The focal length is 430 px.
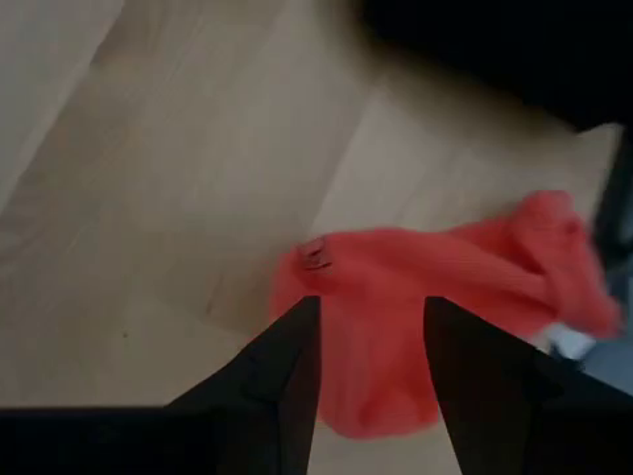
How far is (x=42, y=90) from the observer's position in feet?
0.431

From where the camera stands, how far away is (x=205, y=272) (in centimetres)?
14.1

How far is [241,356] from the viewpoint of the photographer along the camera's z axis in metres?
0.073

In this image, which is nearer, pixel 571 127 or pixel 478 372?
pixel 478 372

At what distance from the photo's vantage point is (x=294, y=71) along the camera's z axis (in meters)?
0.154

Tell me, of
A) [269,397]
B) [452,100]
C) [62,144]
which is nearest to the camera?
[269,397]

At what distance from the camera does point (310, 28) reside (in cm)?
15.6

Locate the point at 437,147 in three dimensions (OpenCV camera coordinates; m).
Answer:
(0.048, -0.036, 0.168)

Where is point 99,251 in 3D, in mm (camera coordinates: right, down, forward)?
(-66, 4, 133)

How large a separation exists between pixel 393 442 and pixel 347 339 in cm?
5.2

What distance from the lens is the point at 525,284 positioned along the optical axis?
14.2 centimetres

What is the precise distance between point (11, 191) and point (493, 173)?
17.1 centimetres

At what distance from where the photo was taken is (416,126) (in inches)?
6.54

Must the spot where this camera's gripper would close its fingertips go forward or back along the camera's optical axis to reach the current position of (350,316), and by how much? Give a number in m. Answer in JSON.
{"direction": "forward", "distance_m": 0.029}

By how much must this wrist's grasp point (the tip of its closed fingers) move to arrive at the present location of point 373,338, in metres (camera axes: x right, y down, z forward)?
(0.004, 0.013, 0.030)

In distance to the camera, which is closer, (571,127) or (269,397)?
(269,397)

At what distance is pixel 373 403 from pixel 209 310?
6.1cm

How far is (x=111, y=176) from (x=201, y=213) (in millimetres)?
29

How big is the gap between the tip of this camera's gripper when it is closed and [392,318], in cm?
3.5

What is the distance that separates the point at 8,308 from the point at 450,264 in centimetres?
13.5

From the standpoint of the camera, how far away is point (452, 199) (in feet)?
0.555

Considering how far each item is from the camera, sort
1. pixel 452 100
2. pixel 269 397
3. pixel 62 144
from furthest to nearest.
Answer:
pixel 452 100, pixel 62 144, pixel 269 397

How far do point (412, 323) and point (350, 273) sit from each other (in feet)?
0.094

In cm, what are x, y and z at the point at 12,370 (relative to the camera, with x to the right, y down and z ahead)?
(-8.7, 3.8, 12.5)

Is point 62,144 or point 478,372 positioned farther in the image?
point 62,144

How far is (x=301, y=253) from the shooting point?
0.139 meters

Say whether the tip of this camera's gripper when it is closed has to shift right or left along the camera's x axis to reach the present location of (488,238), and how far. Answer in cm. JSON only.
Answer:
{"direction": "right", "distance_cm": 4.7}
